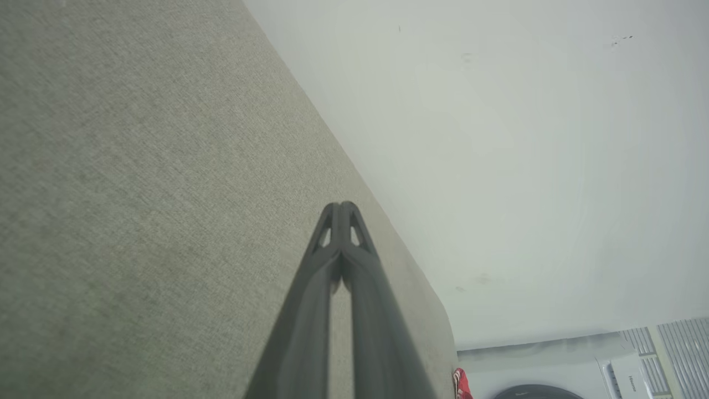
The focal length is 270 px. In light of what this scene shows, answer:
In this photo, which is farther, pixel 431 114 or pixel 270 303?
pixel 431 114

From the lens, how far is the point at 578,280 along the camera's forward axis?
33.67 inches

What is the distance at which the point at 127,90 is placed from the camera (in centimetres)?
16.4

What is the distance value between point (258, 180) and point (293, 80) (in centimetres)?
21.0

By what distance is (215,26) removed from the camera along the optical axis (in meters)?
0.263

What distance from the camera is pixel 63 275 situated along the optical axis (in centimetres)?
11.3

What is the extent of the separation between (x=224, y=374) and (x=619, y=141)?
2.688 feet

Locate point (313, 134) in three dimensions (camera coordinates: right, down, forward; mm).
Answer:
(-52, -74, 360)

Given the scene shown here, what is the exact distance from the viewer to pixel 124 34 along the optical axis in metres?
0.174

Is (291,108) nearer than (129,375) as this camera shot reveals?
No

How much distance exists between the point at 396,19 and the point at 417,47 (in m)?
0.064

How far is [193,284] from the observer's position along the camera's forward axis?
0.160m

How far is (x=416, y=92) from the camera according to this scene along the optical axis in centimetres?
56.4

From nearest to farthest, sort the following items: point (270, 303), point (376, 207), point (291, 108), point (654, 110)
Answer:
point (270, 303)
point (291, 108)
point (376, 207)
point (654, 110)

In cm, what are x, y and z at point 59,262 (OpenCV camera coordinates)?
(-13.1, 3.2, 11.3)

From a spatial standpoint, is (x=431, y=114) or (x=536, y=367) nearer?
(x=431, y=114)

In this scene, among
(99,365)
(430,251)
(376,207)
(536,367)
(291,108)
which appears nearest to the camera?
(99,365)

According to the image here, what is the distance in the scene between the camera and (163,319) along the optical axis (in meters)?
0.142

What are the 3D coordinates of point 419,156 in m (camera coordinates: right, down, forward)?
(0.159, -0.082, 0.651)

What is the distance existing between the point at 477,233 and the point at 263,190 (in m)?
0.706

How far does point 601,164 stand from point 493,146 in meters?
0.263

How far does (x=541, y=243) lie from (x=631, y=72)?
478mm

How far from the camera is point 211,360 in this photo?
15.7cm
